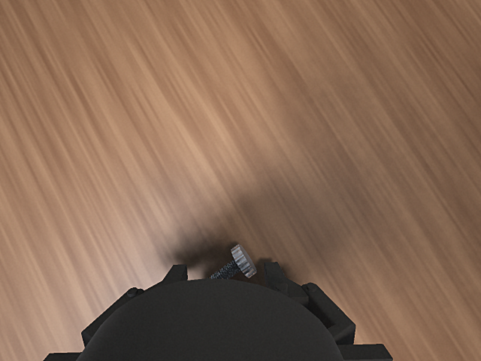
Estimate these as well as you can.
Question: how far do the fingers have to go forward to get to the spot at pixel (429, 192)
Answer: 19 millimeters

Question: Lateral offset, tool tip to the bolt at (234, 267)?
Answer: 5 millimeters right

Question: Looking at this frame, how far are the fingertips from the spot at pixel (22, 230)?
Answer: 137 millimeters

Question: Looking at this frame, how far are the fingertips from the spot at pixel (187, 234)?
Answer: 33 millimeters

